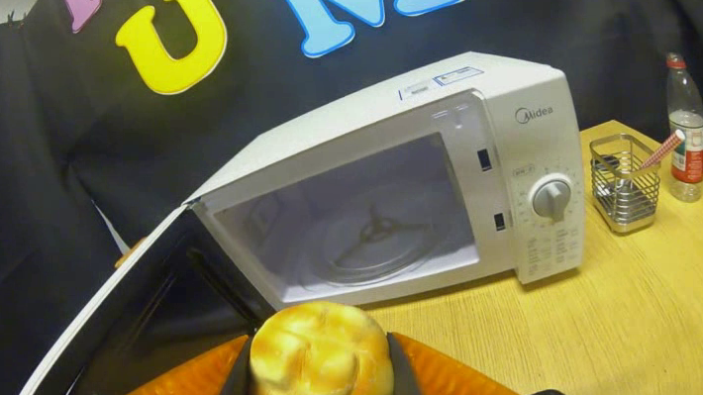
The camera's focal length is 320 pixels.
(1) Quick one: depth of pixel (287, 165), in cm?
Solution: The camera is 28 cm from pixel (287, 165).
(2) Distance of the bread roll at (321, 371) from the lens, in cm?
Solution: Looks like 10 cm.
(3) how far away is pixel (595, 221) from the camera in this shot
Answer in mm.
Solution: Roughly 330 mm.
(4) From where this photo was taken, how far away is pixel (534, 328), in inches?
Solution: It's roughly 10 in from the lens.
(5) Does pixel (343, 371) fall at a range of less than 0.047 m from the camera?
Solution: no
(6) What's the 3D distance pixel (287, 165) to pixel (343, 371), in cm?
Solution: Just about 21 cm.
